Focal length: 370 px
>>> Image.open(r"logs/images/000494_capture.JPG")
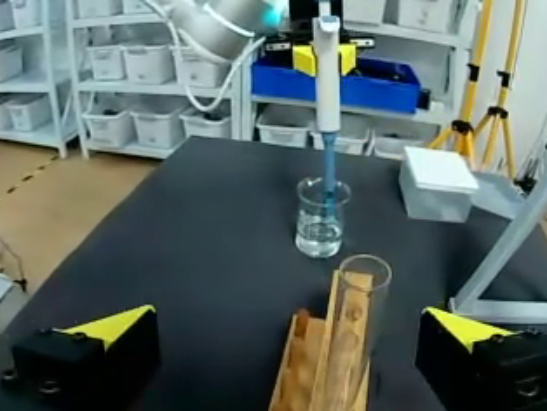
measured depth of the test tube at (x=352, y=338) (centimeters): 15
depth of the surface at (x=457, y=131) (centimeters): 159
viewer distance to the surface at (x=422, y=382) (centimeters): 30
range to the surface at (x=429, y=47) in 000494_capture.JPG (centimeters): 198
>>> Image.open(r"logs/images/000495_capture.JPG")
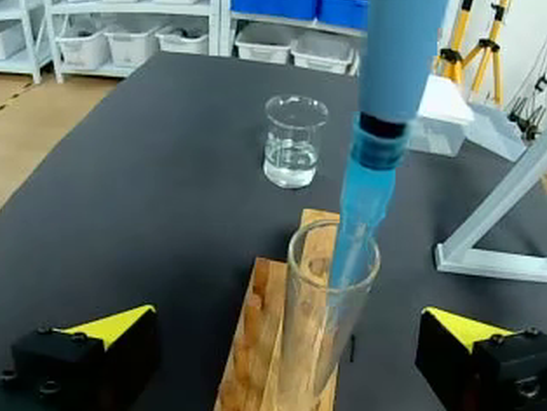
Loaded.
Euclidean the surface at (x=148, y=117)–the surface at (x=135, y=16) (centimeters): 201
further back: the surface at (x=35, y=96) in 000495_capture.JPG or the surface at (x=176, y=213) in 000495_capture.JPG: surface at (x=35, y=96) in 000495_capture.JPG
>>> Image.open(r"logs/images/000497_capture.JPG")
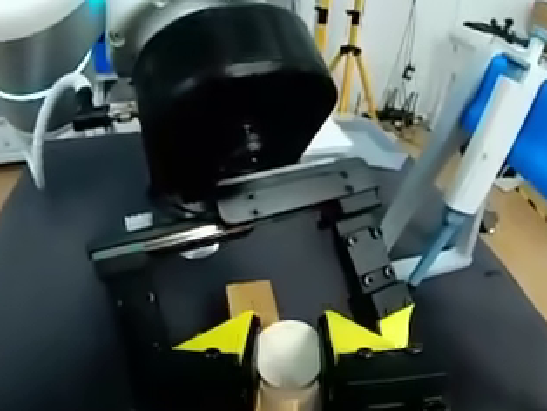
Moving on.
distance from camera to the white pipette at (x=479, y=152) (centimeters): 22
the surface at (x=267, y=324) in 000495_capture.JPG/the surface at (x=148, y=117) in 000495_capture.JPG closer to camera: surface at (x=267, y=324) in 000495_capture.JPG
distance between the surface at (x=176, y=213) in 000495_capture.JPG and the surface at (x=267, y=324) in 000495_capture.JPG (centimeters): 16
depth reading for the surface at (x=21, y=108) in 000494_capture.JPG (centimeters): 235
